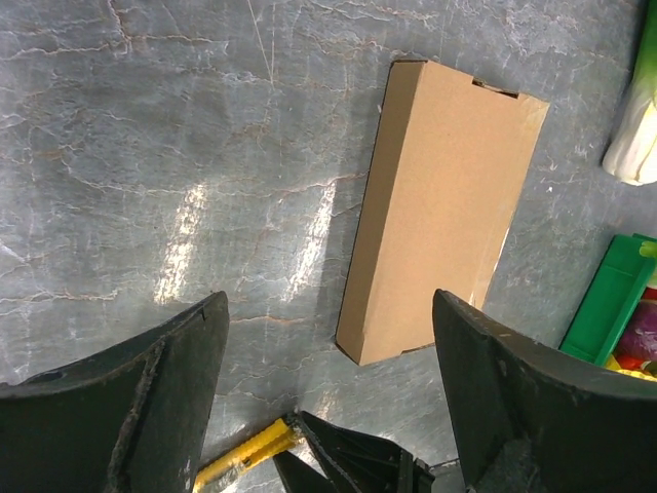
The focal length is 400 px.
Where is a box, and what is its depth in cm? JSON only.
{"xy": [457, 138], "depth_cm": 25.7}
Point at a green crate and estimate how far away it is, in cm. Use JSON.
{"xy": [617, 288], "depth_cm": 54.6}
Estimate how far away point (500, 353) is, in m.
0.091
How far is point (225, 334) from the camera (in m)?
0.143
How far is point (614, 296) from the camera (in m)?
0.548
